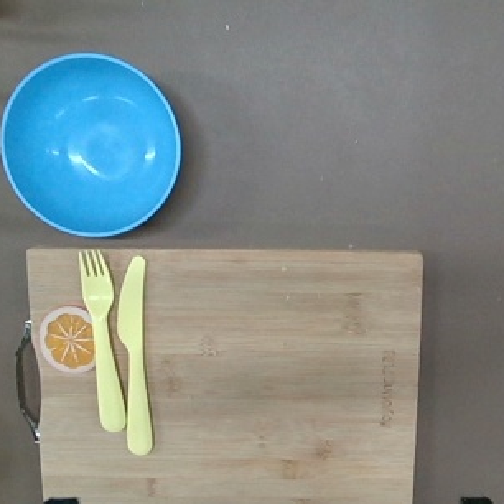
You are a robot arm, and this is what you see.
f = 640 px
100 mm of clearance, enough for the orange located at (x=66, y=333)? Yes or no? Yes.
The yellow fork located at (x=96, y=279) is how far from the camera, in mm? 524
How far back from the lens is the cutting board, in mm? 540
